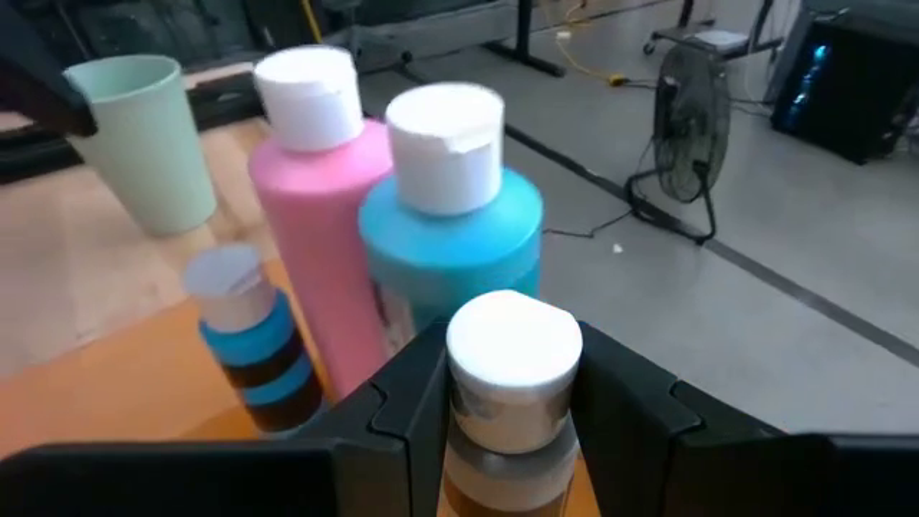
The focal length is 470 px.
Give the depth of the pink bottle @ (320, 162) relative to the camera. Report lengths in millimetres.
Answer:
136 mm
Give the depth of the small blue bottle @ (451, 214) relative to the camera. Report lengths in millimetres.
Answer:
111 mm
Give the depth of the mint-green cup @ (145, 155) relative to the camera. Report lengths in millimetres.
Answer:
296 mm
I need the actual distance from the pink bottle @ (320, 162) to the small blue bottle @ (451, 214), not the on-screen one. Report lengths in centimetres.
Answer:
5 cm
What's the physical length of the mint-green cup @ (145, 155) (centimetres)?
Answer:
12 cm
